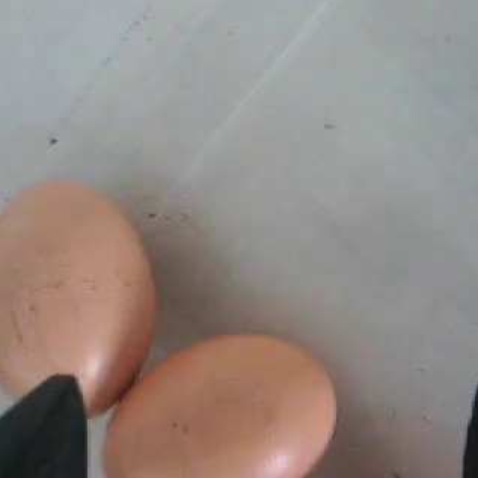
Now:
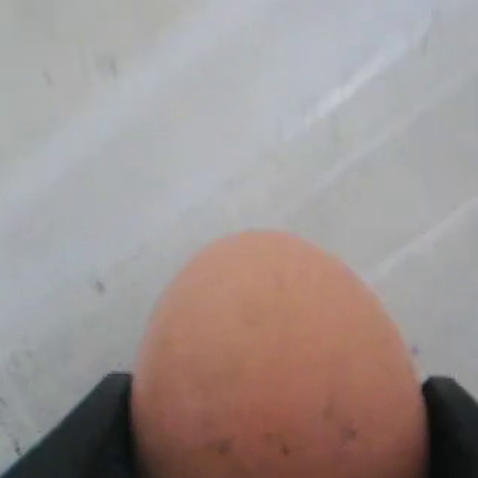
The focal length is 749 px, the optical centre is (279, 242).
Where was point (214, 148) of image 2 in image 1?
[109, 17]
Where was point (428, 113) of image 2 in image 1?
out of view
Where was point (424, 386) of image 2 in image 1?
on the gripper
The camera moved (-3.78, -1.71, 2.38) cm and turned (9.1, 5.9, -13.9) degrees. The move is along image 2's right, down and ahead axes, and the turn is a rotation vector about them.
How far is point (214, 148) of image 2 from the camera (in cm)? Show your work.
In image 1: (109, 17)
Lens distortion: small
Corrected for the turn = (109, 17) rotated by (-9.1, -5.9, 13.9) degrees = (79, 94)
Shift in x = 79 - 214 = -135 px
Pixels from centre = 79 - 279 = -200 px
Depth = (focal length × move right - pixels from centre × move ahead) / shift = (749 × (-3.78) - (-200) × 2.38) / (-135) = (-2831.22 - (-476)) / (-135) = -2355.22 / (-135) = 17.4 cm
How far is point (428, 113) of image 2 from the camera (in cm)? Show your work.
In image 1: out of view, so can't triangulate
Depth ≈ 16.7 cm
